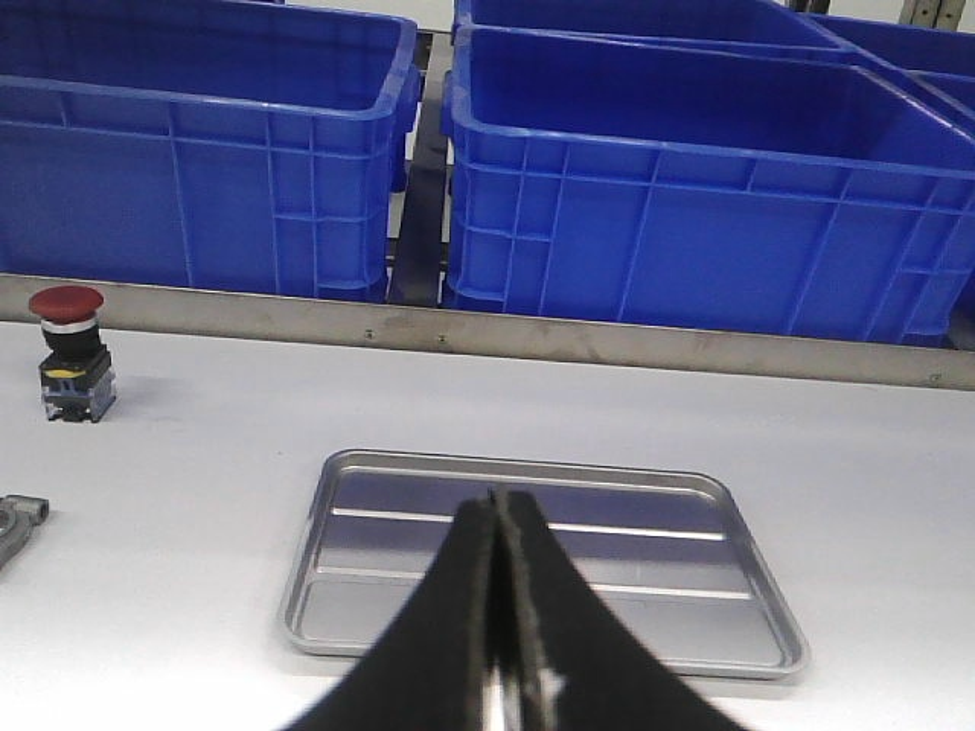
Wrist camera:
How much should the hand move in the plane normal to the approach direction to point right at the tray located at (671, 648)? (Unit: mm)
Right by 81 mm, down by 176 mm.

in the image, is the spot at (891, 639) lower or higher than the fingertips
Lower.

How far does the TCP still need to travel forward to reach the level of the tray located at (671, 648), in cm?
~17.5 cm.

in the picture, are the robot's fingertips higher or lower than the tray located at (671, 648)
Higher.

